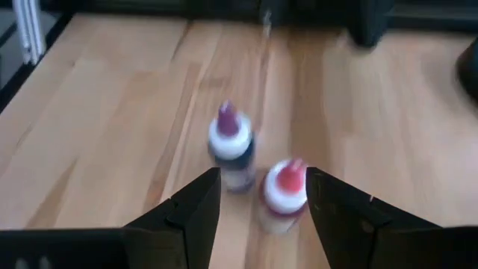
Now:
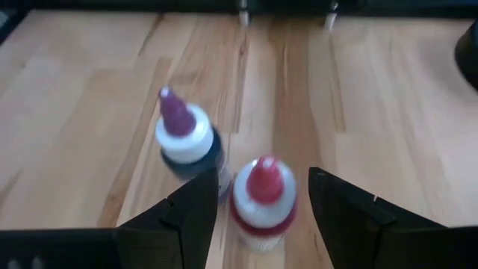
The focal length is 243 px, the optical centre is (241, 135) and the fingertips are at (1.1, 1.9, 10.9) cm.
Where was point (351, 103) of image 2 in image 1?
[359, 110]
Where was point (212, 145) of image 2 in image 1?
[249, 146]
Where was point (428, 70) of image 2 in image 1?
[430, 83]
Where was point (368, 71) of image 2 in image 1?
[376, 82]
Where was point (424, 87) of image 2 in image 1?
[425, 98]
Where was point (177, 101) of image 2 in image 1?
[231, 113]
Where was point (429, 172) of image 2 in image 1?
[423, 175]
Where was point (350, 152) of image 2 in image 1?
[356, 154]
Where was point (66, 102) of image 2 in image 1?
[111, 100]
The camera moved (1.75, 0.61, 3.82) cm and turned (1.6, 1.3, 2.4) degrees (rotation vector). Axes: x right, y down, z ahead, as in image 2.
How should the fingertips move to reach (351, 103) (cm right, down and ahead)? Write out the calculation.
Match in image 1: (359, 110)
Lens distortion: small
Corrected for the turn = (359, 110) rotated by (-1.6, -1.3, -2.4) degrees = (351, 112)
Disparity in y = 112 - 103 = 9 px, too small to triangulate
Depth by eye ≈ 23.8 cm
Right of the camera = (x - centre x) * depth / focal length = (351 - 241) * 23.8 / 243 = 10.8 cm
Down from the camera = (y - centre y) * depth / focal length = (103 - 135) * 23.8 / 243 = -3.1 cm
From the fingertips = (right, down, depth) - fingertips = (10.8, -3.1, 23.8) - (1.1, 1.9, 10.9) = (9.7, -5.0, 12.9) cm
Between the fingers? no
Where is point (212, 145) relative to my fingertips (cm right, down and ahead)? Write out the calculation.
Match in image 1: (249, 146)
Lens distortion: small
Corrected for the turn = (249, 146) rotated by (-1.6, -1.3, -2.4) degrees = (244, 153)
Disparity in x = 244 - 212 = 32 px
Pixels from centre = 244 - 241 = 3 px
Depth = (focal length * move right - pixels from centre * move ahead) / disparity = (243 * 1.75 - 3 * 3.82) / 32 = (425.25 - 11.46) / 32 = 413.79 / 32 = 12.9 cm
Right of the camera = (x - centre x) * depth / focal length = (212 - 241) * 12.9 / 243 = -1.5 cm
Down from the camera = (y - centre y) * depth / focal length = (145 - 135) * 12.9 / 243 = 0.5 cm
From the fingertips = (right, down, depth) - fingertips = (-1.5, 0.5, 12.9) - (1.1, 1.9, 10.9) = (-2.6, -1.4, 2.0) cm
Between the fingers? no
